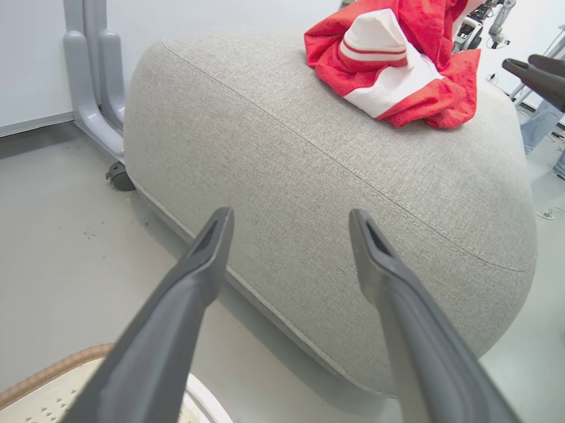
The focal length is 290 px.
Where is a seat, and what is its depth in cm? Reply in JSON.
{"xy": [319, 146], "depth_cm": 28.9}
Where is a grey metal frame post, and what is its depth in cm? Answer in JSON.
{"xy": [95, 89], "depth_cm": 59.8}
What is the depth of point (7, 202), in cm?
48.6
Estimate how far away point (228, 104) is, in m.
0.318
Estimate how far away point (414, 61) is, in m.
0.303
